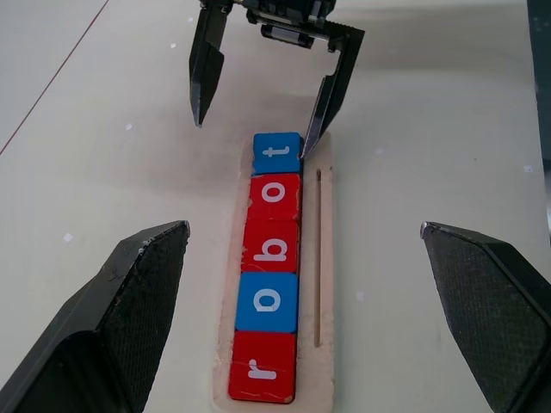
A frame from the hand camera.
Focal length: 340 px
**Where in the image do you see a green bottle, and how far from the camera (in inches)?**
not in the image

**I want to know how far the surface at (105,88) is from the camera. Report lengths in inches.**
around 11.1 inches

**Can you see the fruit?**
no

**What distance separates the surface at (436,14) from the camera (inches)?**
around 10.9 inches

